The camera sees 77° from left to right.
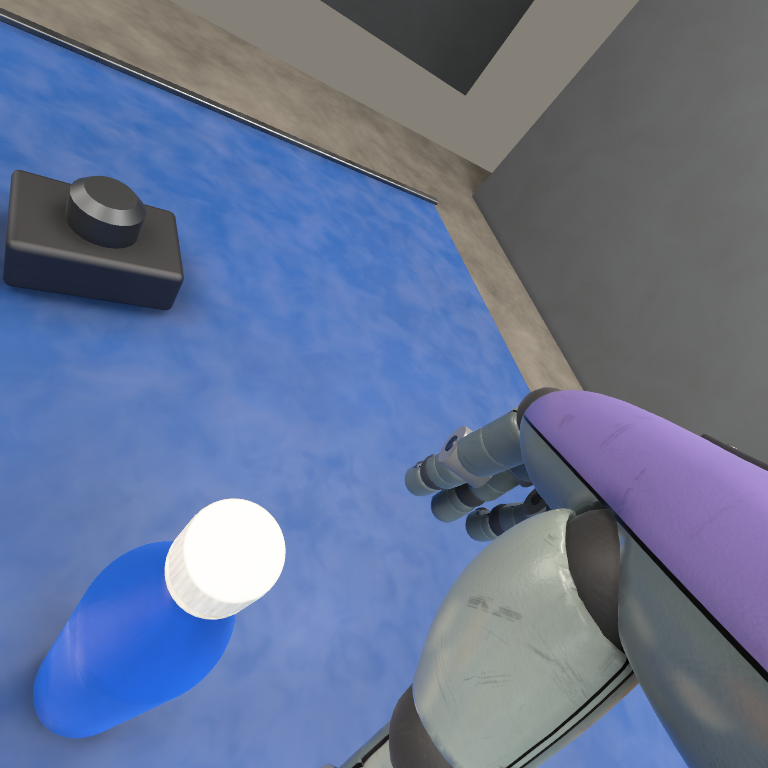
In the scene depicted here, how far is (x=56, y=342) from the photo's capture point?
0.36 metres

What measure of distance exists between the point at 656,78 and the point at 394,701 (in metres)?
3.28

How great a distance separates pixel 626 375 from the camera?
2.62 m

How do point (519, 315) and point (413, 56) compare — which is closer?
point (519, 315)

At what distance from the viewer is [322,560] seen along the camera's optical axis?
1.260ft

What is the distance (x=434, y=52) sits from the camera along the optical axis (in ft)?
15.94

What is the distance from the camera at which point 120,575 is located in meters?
0.16

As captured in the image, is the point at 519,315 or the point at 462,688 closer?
the point at 462,688

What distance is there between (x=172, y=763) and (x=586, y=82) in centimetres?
360.8

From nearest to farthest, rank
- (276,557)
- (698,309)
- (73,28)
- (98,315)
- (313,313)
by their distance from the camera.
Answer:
(276,557)
(98,315)
(313,313)
(73,28)
(698,309)

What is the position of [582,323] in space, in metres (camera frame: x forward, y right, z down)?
(2.840, 1.166, -0.355)

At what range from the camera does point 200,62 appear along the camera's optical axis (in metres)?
2.38

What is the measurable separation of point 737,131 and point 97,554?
9.915 ft

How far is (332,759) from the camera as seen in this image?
12.24 inches

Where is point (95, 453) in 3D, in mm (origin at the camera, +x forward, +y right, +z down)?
(332, -198, 48)

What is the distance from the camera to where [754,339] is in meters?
2.19

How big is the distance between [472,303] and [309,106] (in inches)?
102.15

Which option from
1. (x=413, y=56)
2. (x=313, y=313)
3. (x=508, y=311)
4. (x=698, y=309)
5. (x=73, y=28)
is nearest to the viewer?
(x=313, y=313)

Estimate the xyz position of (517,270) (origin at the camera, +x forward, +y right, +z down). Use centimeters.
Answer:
(322.6, 89.1, -75.7)

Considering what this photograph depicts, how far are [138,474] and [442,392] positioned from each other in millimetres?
364

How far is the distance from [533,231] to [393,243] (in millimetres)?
2699

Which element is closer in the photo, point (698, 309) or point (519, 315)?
point (698, 309)

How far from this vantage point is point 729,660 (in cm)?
5.1
